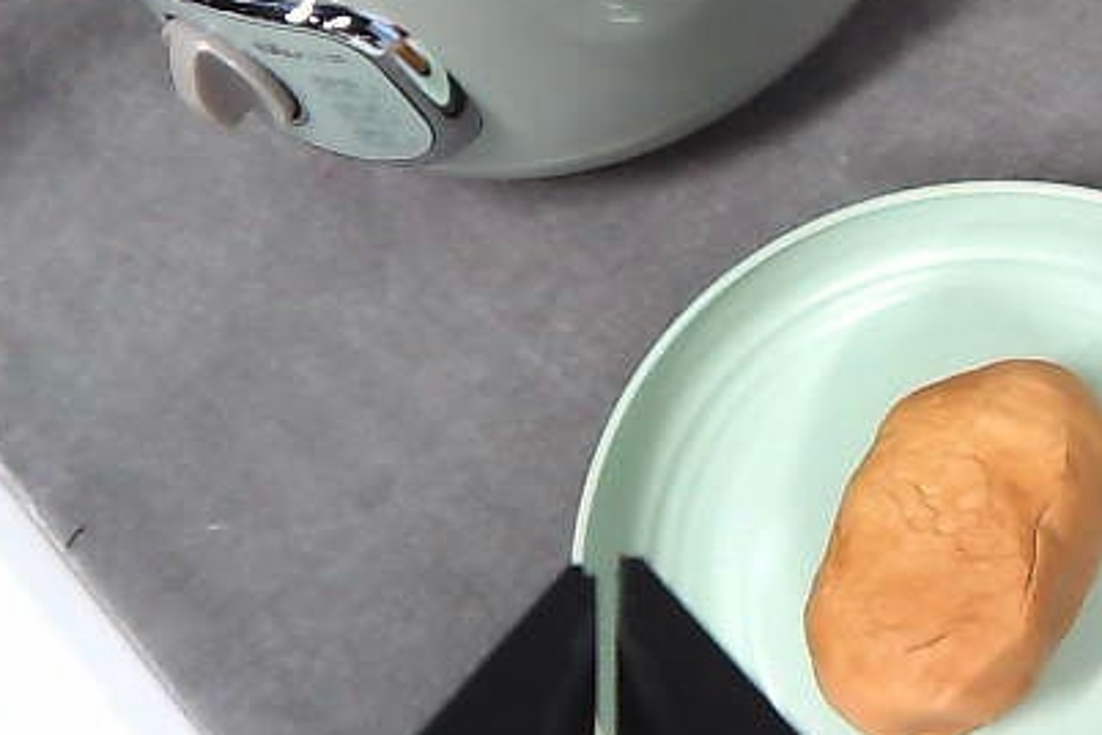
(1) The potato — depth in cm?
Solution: ~26.0 cm
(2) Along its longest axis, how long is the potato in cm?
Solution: ~9.0 cm
